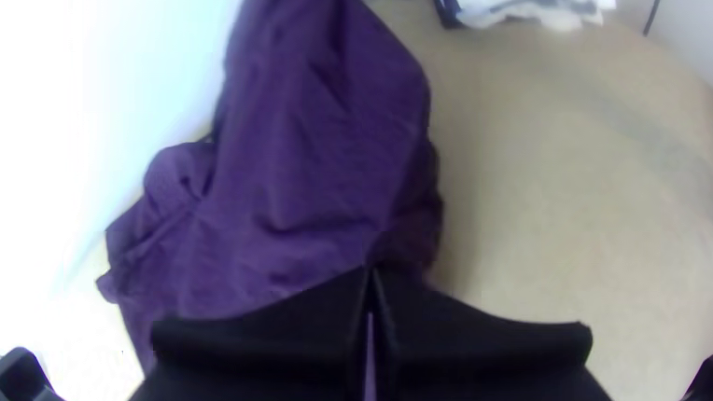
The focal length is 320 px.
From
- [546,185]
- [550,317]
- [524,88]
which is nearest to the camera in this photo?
[550,317]

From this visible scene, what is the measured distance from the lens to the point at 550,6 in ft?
1.11

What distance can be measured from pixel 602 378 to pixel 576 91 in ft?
1.07

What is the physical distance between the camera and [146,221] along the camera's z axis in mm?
372

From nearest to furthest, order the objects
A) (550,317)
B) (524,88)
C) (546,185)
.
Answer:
(550,317), (546,185), (524,88)

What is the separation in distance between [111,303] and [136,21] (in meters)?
0.41

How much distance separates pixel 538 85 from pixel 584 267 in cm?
22.7

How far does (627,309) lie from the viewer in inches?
8.10

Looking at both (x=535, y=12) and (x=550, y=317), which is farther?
(x=535, y=12)

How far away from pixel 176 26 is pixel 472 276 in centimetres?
53.2

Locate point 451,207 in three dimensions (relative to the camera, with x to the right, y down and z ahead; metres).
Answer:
(0.090, 0.007, 0.296)

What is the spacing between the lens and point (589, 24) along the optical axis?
0.36 meters

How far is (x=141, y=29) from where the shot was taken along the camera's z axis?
357mm

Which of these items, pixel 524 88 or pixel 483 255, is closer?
pixel 483 255

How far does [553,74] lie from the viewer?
0.34 meters

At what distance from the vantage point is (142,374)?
11.37 inches

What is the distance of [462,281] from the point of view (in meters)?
0.26

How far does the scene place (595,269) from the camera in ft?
0.76

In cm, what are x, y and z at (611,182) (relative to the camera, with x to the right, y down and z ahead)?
(26.8, -1.7, 26.0)

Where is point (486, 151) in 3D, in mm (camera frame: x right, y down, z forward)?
(135, -50, 313)

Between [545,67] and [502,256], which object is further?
[545,67]

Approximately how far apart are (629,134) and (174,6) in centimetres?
65.3

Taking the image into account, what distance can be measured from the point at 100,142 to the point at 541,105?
0.66 metres
